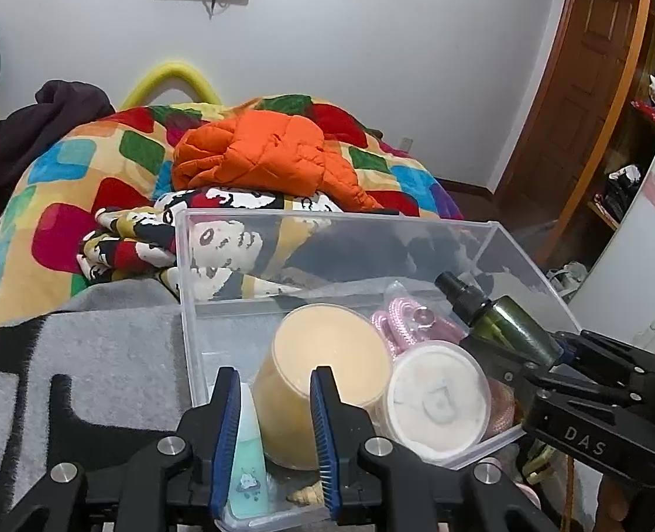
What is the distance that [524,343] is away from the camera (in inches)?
7.21

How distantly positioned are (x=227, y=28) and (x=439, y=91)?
48.30 inches

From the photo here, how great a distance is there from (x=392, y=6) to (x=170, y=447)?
1.973 m

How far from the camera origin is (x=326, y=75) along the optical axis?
1642mm

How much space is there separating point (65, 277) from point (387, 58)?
181.8 cm

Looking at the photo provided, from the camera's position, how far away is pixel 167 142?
2.476ft

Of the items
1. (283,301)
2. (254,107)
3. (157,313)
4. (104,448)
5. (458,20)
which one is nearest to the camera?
(104,448)

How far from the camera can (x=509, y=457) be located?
20.1 cm

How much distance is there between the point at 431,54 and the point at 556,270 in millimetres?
1291

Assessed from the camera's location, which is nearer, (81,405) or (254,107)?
(81,405)

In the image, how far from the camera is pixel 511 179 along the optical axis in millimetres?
2264

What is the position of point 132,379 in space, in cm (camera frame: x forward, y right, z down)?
(17.3, -10.8, 6.4)

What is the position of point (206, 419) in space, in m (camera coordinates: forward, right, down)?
(0.082, -0.030, 0.039)

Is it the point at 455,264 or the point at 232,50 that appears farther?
the point at 232,50

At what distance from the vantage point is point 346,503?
60 millimetres

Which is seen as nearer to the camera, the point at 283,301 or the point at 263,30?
the point at 283,301

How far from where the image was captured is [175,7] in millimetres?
1159

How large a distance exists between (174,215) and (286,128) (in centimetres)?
22.1

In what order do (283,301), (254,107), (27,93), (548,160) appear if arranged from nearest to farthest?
(283,301), (254,107), (27,93), (548,160)

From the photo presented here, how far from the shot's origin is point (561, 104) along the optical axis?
1.769m

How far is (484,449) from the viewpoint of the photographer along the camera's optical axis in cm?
12.6

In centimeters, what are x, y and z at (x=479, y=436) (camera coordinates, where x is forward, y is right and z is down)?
(16.4, 8.3, 8.8)

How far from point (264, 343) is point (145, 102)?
163.3 cm
